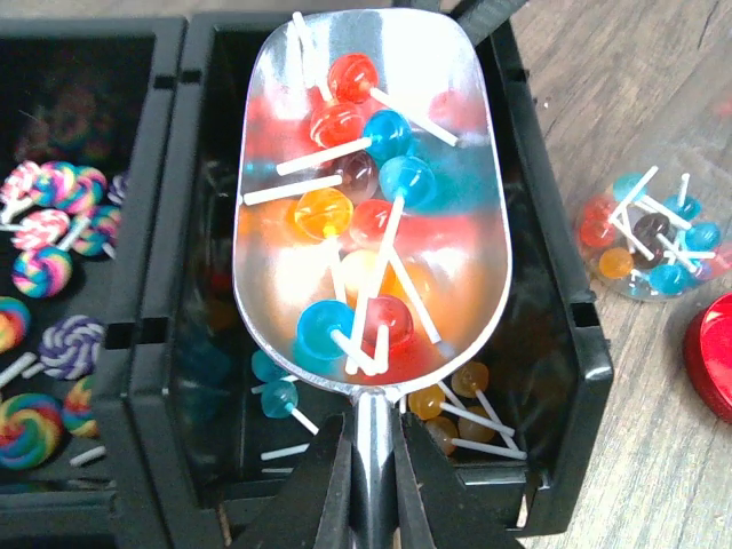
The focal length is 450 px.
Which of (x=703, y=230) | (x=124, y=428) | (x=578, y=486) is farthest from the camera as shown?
(x=703, y=230)

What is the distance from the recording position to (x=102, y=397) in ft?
0.34

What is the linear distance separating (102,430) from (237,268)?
0.05 metres

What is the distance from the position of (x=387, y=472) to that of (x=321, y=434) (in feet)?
0.05

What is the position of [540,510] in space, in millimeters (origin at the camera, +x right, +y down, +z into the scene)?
(50, 68, 131)

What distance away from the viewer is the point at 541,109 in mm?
255

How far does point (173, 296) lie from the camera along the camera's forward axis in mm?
115

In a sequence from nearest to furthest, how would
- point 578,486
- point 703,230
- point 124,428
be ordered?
1. point 124,428
2. point 578,486
3. point 703,230

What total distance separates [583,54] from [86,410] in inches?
12.75

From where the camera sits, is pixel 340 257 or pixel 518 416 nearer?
pixel 340 257

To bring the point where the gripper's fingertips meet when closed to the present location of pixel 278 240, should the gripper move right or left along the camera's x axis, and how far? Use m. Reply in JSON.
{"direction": "left", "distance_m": 0.022}

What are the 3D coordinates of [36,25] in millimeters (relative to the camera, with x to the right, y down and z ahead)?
(-118, -89, 157)

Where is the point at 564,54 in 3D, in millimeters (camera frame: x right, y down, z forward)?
(120, -139, 275)

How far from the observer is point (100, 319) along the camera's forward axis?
19.1 cm

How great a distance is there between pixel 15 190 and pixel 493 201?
8.76 inches

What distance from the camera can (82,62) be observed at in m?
0.16

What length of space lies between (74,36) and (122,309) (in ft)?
0.36

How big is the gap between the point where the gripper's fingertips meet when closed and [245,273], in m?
0.04

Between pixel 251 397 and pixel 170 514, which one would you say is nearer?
pixel 170 514

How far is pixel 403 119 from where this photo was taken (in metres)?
0.12

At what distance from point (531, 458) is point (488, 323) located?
3.03 inches

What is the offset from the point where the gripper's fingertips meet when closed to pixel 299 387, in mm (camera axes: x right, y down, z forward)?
(-29, 8, 83)

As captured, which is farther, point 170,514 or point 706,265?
point 706,265

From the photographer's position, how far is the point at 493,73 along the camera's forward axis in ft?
0.52

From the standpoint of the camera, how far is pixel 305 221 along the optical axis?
107 millimetres

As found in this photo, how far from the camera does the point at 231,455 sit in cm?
15.9

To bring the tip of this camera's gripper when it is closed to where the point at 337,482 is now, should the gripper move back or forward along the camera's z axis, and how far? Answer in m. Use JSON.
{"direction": "back", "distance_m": 0.029}
